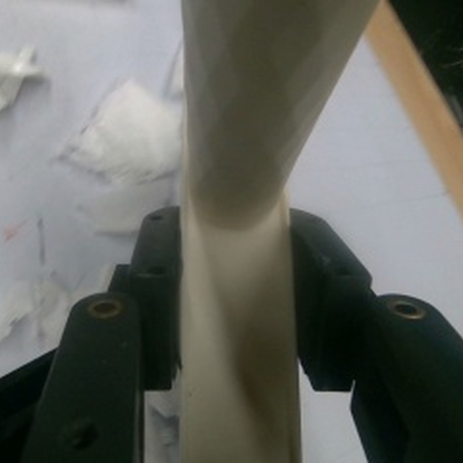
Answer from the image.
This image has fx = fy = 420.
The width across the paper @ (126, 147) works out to 5 centimeters.
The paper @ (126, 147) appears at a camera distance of 22 centimeters.
